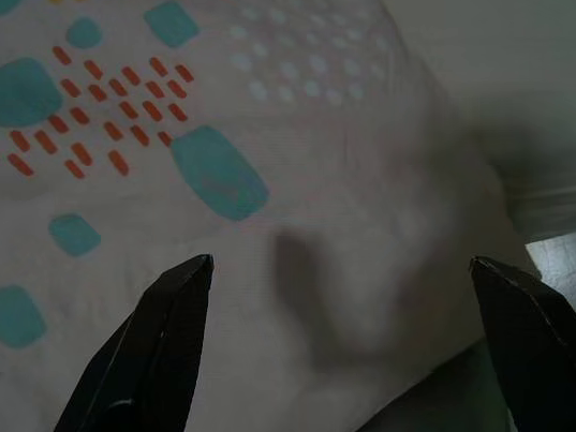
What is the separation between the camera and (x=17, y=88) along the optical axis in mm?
192

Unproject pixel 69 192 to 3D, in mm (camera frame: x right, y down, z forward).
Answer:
(-94, -10, 191)

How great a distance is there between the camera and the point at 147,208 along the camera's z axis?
192 mm

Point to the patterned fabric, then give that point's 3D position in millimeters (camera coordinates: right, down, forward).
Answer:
(124,120), at (-72, -42, 194)

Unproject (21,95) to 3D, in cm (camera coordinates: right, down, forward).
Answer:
(-11.5, -5.2, 19.2)

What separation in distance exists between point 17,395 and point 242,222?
0.377ft

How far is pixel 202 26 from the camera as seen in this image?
7.82 inches

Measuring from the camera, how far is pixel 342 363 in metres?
0.199

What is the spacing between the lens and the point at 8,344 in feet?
0.602

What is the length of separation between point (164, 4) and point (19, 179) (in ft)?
0.328

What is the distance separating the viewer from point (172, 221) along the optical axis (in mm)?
192

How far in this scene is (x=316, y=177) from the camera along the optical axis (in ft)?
0.651

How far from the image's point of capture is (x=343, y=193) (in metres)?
0.199

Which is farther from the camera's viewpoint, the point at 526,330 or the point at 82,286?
the point at 82,286

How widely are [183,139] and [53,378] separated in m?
0.112

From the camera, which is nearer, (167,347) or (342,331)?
(167,347)

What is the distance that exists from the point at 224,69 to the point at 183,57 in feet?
0.062
